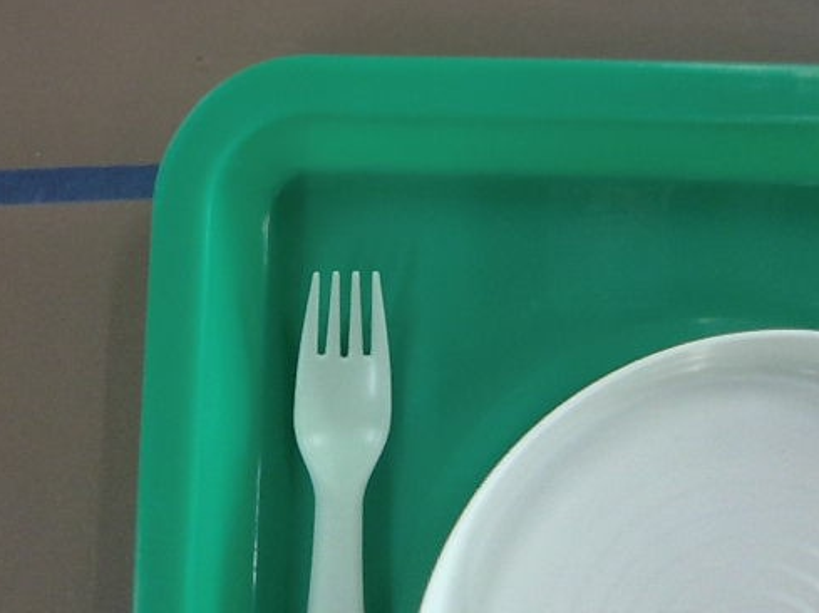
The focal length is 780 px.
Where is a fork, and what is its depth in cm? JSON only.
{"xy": [342, 411], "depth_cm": 20.4}
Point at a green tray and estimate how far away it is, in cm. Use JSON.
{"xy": [565, 220], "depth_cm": 21.1}
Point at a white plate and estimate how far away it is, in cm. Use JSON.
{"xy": [722, 478], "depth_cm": 20.1}
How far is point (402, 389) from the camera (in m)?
0.210
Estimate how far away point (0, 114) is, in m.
0.219
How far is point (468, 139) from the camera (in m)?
0.197
